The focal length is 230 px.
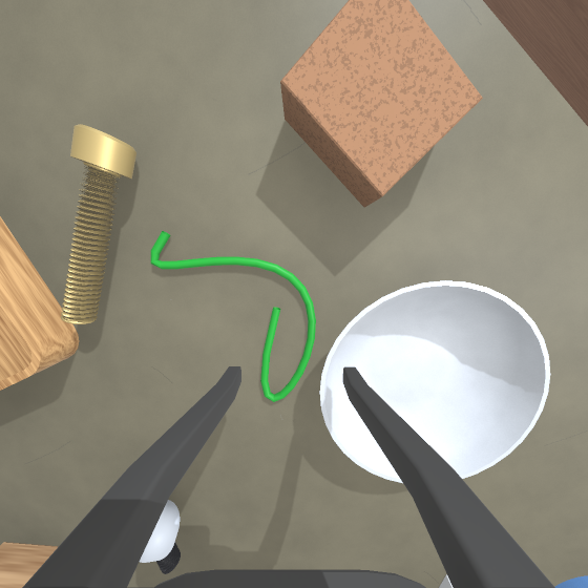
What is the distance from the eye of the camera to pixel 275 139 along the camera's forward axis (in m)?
0.160

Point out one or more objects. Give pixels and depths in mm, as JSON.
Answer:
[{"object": "bulb", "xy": [164, 540], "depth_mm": 192}, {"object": "box", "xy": [375, 95], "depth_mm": 120}, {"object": "bowl", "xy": [441, 374], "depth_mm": 186}, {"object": "bolt", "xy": [93, 218], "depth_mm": 151}]

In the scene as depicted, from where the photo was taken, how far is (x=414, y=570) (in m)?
0.233

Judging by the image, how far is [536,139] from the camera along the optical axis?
156 millimetres

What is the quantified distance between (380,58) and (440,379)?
0.696 feet

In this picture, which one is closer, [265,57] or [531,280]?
[265,57]

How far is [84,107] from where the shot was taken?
0.158m

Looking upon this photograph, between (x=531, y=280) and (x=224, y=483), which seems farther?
(x=224, y=483)

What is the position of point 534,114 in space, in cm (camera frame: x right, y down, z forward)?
(15.8, -11.7, 15.4)

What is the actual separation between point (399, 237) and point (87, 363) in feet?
0.884

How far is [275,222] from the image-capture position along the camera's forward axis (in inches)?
6.70

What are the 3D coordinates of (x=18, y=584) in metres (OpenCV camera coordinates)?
(-0.245, 0.258, 0.208)

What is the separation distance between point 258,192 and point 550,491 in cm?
36.1

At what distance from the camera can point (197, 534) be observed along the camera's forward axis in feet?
0.753

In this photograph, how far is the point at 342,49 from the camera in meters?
0.117

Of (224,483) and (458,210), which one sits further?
(224,483)

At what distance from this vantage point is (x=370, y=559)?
231 mm

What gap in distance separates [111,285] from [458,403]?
0.288 meters
